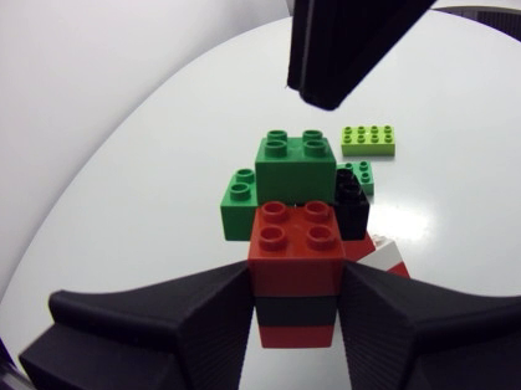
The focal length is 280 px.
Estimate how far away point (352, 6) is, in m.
0.068
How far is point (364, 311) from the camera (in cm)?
6.7
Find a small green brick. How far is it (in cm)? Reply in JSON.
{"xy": [239, 203], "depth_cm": 12.0}
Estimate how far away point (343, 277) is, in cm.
9.3
